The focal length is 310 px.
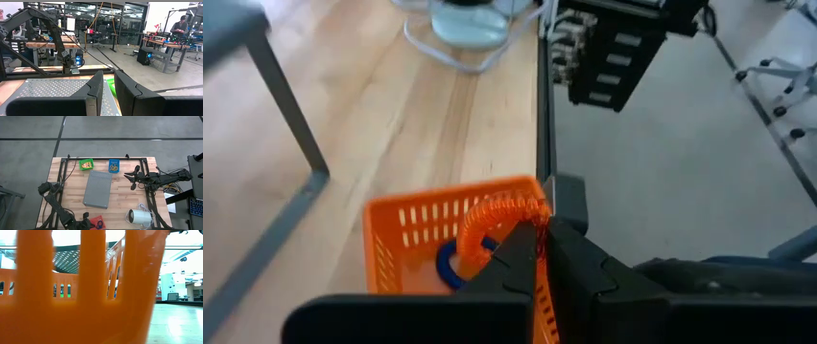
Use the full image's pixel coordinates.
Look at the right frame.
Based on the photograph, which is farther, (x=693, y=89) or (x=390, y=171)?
(x=693, y=89)

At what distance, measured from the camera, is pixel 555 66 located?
0.621 metres

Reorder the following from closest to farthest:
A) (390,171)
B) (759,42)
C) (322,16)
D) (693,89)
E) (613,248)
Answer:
1. (390,171)
2. (322,16)
3. (613,248)
4. (693,89)
5. (759,42)

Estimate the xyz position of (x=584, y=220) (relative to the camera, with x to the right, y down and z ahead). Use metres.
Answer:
(0.049, 0.031, 0.211)

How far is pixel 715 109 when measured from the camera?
1802 mm

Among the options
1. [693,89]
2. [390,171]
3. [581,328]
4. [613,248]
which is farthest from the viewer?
[693,89]

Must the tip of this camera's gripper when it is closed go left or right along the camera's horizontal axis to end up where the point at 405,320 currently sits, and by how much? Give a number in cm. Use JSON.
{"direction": "left", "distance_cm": 2.2}

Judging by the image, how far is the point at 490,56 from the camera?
0.398 meters

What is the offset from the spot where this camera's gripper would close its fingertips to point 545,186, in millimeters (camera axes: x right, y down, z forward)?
(15, -10, 127)

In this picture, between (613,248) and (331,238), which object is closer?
(331,238)

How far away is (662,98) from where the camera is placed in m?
1.765

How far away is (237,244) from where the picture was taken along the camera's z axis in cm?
21.0

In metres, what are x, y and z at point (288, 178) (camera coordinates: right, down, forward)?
(-0.179, 0.003, 0.246)

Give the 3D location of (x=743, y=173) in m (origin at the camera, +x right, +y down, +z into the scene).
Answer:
(1.136, -0.007, 1.511)

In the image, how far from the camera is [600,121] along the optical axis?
1542 millimetres

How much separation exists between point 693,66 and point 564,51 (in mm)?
1886

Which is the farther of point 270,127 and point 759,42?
point 759,42

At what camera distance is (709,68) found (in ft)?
6.829

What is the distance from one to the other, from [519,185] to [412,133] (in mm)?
139

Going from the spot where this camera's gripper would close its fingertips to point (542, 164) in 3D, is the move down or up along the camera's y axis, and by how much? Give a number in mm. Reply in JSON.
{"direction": "up", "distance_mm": 30}

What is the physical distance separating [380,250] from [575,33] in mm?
539

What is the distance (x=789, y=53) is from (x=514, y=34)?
10.059 ft

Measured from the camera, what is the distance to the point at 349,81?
1.066 ft

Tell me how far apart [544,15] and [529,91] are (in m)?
0.161

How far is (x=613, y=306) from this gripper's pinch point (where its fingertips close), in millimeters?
57

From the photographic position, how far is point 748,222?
1.325m

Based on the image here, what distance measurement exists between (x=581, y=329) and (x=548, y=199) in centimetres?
15.7
